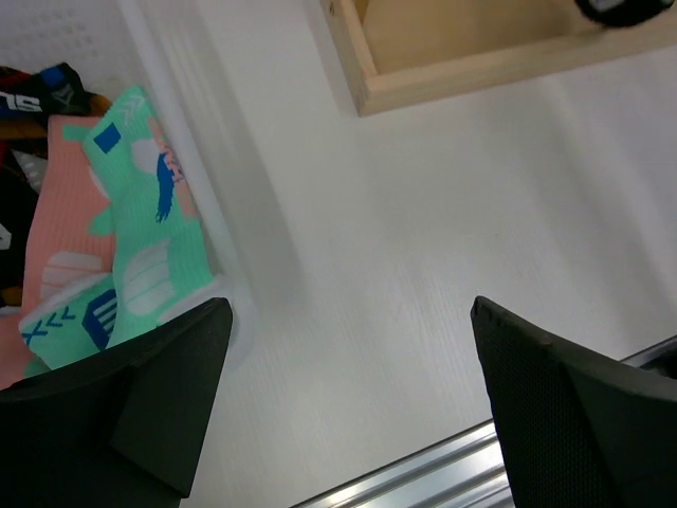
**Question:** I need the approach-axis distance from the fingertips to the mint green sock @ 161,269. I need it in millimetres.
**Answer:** 85 millimetres

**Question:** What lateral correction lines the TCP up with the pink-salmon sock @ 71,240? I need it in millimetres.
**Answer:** left 228 millimetres

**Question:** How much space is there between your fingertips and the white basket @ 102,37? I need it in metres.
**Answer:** 0.383 metres

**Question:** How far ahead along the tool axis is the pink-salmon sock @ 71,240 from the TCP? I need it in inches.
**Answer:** 5.6 inches

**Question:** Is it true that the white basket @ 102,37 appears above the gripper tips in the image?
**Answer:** yes

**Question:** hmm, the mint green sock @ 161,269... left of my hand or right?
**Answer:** left

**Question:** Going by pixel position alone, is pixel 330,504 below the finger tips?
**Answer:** yes

